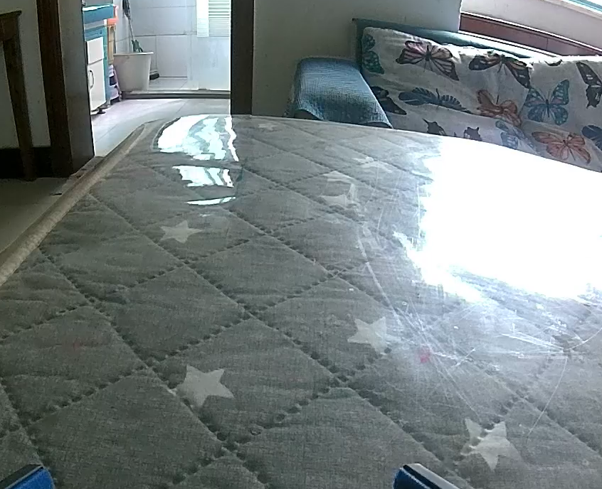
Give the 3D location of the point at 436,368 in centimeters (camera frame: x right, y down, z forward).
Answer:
(5.4, 4.7, 20.0)

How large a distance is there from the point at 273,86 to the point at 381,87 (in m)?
0.44

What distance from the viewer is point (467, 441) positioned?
16.7 cm

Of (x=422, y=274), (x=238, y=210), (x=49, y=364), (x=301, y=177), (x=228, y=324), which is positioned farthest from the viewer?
(x=301, y=177)

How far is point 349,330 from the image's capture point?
0.22 meters

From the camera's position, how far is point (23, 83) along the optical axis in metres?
1.93

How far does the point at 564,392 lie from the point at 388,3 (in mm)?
1876

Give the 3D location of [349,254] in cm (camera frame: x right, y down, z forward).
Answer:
(2.5, 0.5, 27.7)

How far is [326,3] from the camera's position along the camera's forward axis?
180.8 centimetres

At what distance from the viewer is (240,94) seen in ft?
6.41

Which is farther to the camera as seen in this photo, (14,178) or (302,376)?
(14,178)

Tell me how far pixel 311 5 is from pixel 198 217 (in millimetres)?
1746

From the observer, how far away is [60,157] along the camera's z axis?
6.880ft

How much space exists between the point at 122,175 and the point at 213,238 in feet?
0.40

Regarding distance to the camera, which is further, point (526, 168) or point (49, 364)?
point (526, 168)

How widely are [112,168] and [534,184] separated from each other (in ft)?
1.13

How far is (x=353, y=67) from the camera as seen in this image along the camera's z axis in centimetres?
166.4

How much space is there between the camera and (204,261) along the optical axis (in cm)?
25.8

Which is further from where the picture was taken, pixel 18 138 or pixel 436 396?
pixel 18 138

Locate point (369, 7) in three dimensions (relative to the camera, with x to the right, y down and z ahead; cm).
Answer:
(27.0, -87.5, 180.2)

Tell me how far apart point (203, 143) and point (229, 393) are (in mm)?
292

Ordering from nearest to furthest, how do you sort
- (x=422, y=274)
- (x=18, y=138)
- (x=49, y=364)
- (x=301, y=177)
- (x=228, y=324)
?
(x=49, y=364), (x=228, y=324), (x=422, y=274), (x=301, y=177), (x=18, y=138)

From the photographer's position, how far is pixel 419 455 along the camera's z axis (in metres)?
0.16
